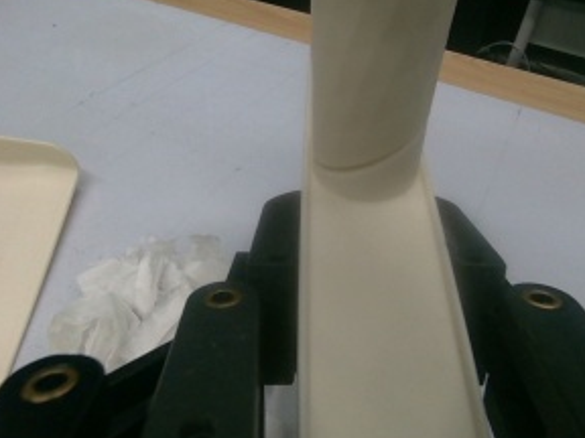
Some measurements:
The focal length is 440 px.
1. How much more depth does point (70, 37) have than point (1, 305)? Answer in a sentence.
Point (70, 37) is 0.17m farther back.
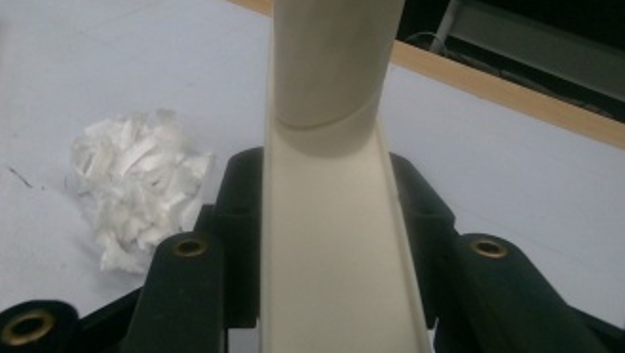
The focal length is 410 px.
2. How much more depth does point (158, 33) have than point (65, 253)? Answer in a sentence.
Point (158, 33) is 0.17m farther back.
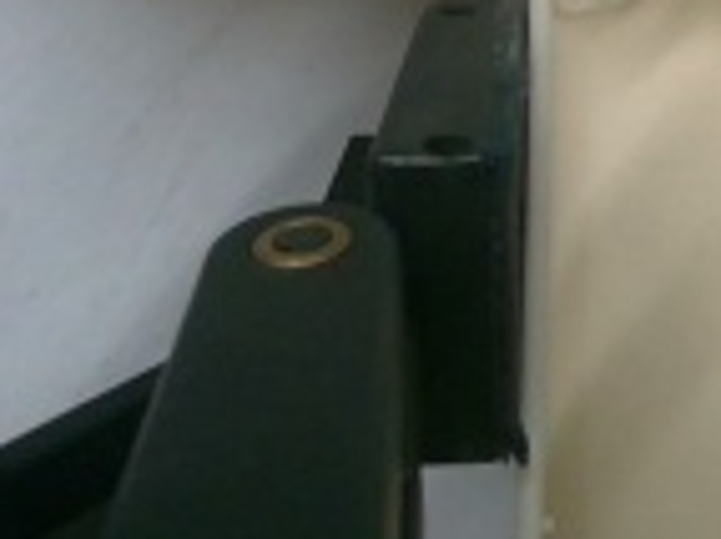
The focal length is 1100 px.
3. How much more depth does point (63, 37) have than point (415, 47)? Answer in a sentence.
Point (63, 37) is 0.05m farther back.
